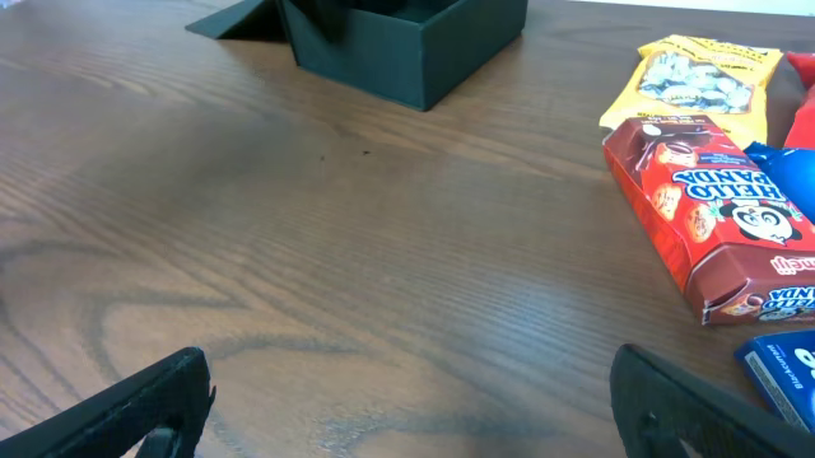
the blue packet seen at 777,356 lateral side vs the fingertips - Right.
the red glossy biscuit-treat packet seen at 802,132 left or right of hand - Right.
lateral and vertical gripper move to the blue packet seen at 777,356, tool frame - Right 17.2 centimeters, then down 6.2 centimeters.
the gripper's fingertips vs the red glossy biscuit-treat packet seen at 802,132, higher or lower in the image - Lower.
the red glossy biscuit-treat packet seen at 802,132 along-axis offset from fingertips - 22.0 centimeters.
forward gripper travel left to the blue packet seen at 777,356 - 7.7 centimeters.
